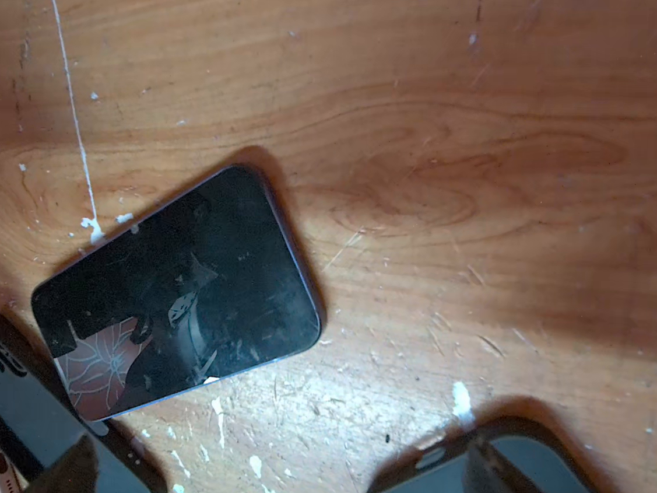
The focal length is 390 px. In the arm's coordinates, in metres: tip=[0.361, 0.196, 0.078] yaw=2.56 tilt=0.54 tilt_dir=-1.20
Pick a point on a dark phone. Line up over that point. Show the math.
Dark phone: at (30, 422)
Going straight down, the gripper lands at: (345, 355)
Offset right in the image ≈ -0.189 m
Offset up in the image ≈ -0.075 m
Image right, in the arm's axes = (cos(yaw), sin(yaw)) = (cos(2.56), sin(2.56)) = (-0.836, 0.549)
Image up, in the arm's axes = (-sin(yaw), cos(yaw)) = (-0.549, -0.836)
Move = offset right × image right + offset up × image up = -0.189 × (-0.836, 0.549) + (-0.075) × (-0.549, -0.836) = (0.199, -0.041) m
Goal = tip + move = (0.361, 0.196) + (0.199, -0.041) = (0.560, 0.155) m
Length of the move = √(0.199² + (-0.041)²) = 0.203 m
Already lined up (within 0.02 m)? 0.203 ≥ 0.02, so no
